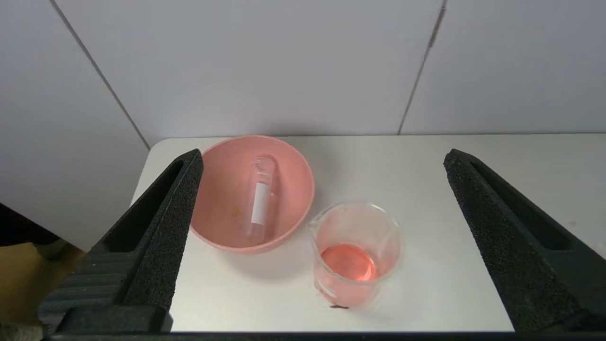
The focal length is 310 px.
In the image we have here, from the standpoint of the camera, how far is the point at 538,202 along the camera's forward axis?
403 millimetres

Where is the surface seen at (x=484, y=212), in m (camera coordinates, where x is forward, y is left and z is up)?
(0.093, -0.057, -0.014)

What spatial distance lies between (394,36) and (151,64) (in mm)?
288

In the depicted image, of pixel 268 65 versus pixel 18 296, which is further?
pixel 18 296

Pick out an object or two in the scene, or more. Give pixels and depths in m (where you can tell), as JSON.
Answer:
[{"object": "white label", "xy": [260, 201], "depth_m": 0.364}, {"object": "beaker", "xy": [356, 253]}, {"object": "pink bowl", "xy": [298, 166], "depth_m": 0.373}]

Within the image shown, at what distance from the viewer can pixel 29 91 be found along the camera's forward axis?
0.393 metres

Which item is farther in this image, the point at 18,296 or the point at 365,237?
the point at 18,296

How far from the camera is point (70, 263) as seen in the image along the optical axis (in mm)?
1142

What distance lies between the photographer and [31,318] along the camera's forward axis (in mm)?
1034

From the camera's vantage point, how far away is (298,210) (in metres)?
0.368

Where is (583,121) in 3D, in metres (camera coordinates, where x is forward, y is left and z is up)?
(0.452, -0.425, 0.070)

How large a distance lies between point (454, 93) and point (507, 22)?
102 millimetres

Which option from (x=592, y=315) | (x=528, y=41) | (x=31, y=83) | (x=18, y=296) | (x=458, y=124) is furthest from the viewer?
(x=18, y=296)

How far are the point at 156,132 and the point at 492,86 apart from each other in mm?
483

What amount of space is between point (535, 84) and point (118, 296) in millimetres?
503

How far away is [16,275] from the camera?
112.4 centimetres

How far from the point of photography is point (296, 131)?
18.69 inches

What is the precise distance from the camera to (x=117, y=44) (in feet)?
1.122
